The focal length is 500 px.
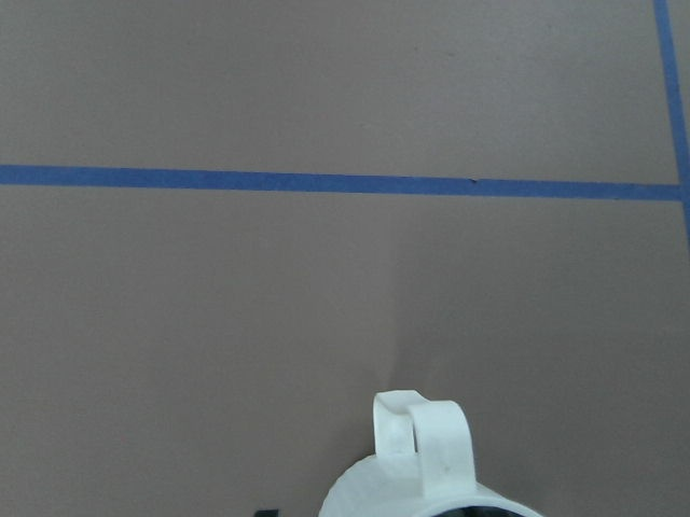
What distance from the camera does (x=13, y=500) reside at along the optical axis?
21.8cm

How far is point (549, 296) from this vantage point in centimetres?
27.1

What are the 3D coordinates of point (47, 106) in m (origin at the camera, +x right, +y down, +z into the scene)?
(-0.149, -0.078, 0.250)

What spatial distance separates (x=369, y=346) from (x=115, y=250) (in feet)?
0.435

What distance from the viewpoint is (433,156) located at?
0.276 metres

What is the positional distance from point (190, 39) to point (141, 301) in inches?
5.56

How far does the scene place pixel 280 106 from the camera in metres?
0.268

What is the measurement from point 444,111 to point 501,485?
200 mm

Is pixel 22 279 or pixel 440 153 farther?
pixel 440 153

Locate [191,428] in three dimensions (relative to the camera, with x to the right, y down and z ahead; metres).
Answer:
(-0.072, 0.078, 0.234)

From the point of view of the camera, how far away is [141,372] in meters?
0.235

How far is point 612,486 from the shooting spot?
258 millimetres

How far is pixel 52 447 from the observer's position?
22.4 cm

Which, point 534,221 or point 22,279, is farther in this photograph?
point 534,221

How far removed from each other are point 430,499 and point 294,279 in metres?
0.124

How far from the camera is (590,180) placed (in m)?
0.287

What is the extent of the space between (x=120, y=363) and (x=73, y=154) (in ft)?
0.347

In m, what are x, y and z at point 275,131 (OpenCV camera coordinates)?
(-0.037, -0.069, 0.265)

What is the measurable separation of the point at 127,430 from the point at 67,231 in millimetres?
99

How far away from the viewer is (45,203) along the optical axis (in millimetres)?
242

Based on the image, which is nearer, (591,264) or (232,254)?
(232,254)
